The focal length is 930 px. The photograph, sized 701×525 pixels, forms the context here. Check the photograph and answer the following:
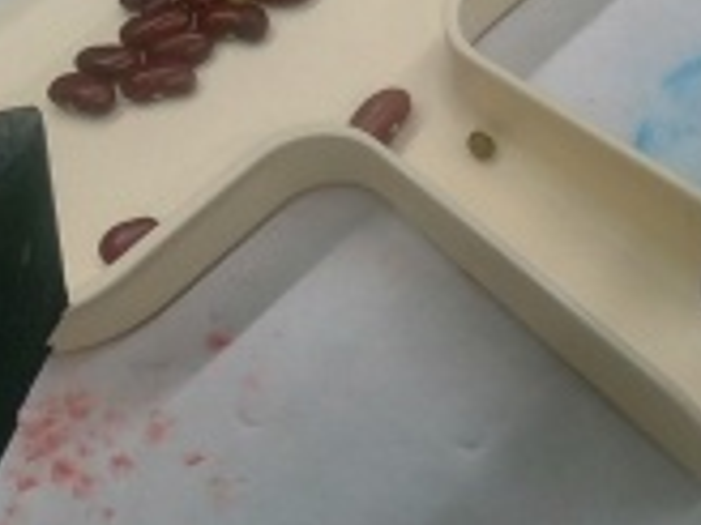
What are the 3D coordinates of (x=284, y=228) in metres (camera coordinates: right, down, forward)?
(-0.012, -0.006, 0.171)

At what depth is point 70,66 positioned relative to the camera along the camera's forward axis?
203 millimetres

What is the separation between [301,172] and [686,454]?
0.266 feet

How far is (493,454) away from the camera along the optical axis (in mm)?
143

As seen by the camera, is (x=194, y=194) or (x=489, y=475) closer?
(x=489, y=475)

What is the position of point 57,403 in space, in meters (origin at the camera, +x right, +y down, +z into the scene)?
(-0.052, 0.025, 0.165)

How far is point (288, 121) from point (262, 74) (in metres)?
0.014

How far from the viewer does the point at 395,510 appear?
143 mm

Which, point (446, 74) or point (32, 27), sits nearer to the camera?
point (446, 74)

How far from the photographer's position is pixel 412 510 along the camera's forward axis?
142mm

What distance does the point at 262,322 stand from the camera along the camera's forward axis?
0.163m

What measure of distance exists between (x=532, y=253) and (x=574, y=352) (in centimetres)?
2.1

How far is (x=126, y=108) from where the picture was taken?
0.634ft

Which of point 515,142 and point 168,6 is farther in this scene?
point 168,6

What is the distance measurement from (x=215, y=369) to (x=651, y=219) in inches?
3.04

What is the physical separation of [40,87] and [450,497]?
12.8 cm

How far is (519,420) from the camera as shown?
14.5cm

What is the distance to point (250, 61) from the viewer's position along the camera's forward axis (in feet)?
0.627

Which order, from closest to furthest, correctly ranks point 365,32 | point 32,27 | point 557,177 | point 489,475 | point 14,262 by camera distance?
point 14,262
point 489,475
point 557,177
point 365,32
point 32,27

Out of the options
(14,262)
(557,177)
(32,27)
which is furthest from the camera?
(32,27)

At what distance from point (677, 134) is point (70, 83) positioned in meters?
0.122

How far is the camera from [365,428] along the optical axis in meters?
0.150

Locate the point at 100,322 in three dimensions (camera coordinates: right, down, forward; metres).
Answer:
(-0.045, 0.011, 0.166)
